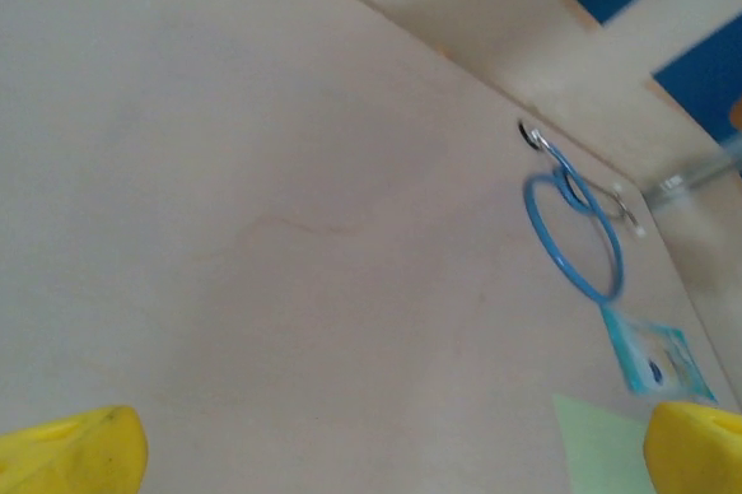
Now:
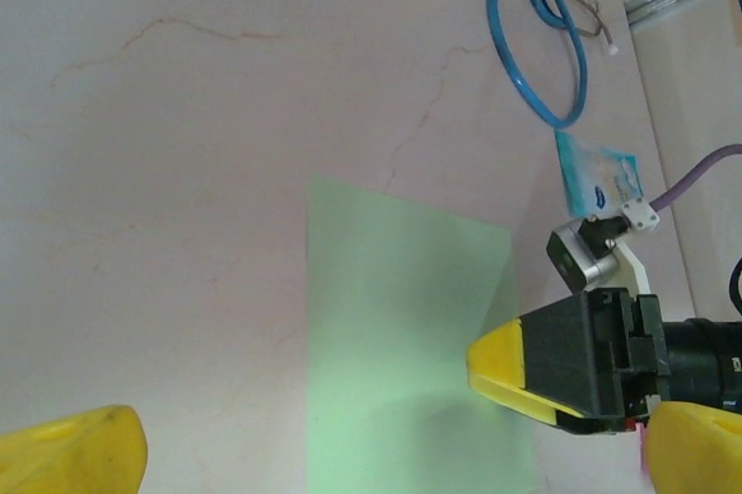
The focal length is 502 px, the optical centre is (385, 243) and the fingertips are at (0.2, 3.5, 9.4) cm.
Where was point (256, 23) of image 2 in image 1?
[338, 219]
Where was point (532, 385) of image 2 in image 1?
out of view
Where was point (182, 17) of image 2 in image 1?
[281, 216]
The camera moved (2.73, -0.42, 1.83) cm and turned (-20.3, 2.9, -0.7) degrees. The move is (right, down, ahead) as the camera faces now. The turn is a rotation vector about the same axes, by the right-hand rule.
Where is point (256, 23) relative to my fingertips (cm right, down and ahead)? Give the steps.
In image 1: (338, 219)
Lens distortion: small
With the camera's turn undone = (338, 219) rotated by (20.3, -2.9, 0.7) degrees = (308, 28)
Parallax in x = 308 - 256 = 52 px
Pixels from centre = 308 - 385 = -77 px
Depth = (focal length · move right - pixels from centre · move ahead) / parallax = (502 · 2.73 - (-77) · 1.83) / 52 = (1370.46 - (-140.91)) / 52 = 1511.37 / 52 = 29.1 cm
Right of the camera = (x - centre x) · depth / focal length = (256 - 385) · 29.1 / 502 = -7.5 cm
Down from the camera = (y - centre y) · depth / focal length = (23 - 243) · 29.1 / 502 = -12.8 cm
From the fingertips = (right, down, depth) - fingertips = (-7.5, -12.8, 29.1) - (0.2, 3.5, 9.4) = (-7.7, -16.3, 19.7) cm
Between the fingers? no
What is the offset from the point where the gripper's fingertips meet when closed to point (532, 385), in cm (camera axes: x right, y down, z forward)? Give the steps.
In image 1: out of view, so can't triangulate
Depth by eye ≈ 24.2 cm
Right of the camera = (x - centre x) · depth / focal length = (532 - 385) · 24.2 / 502 = 7.1 cm
Down from the camera = (y - centre y) · depth / focal length = (385 - 243) · 24.2 / 502 = 6.8 cm
From the fingertips = (right, down, depth) - fingertips = (7.1, 6.8, 24.2) - (0.2, 3.5, 9.4) = (6.9, 3.3, 14.8) cm
Between the fingers? no
